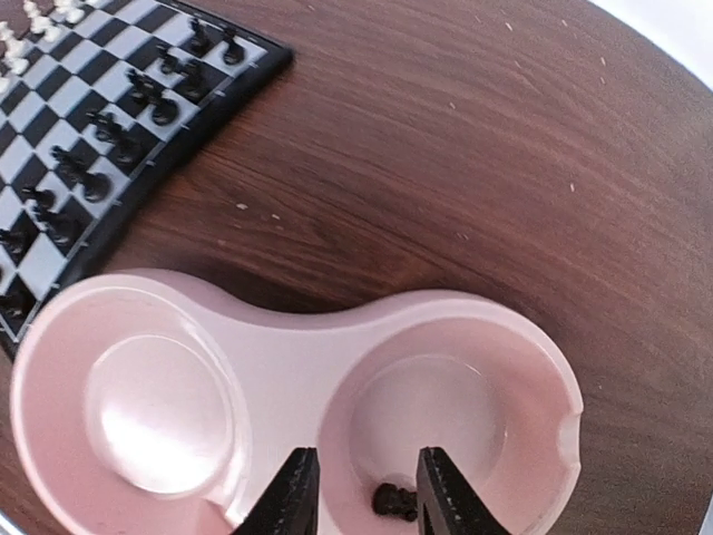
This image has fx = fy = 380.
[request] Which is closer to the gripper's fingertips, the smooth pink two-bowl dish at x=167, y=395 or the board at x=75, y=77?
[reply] smooth pink two-bowl dish
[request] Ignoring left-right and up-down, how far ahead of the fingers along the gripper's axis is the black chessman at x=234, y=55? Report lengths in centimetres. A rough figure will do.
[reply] 20
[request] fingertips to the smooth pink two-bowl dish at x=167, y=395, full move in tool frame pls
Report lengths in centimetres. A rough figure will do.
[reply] 10 left, 4 down and 7 forward
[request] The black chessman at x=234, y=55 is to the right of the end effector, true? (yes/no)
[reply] no
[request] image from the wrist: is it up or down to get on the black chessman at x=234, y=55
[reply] up
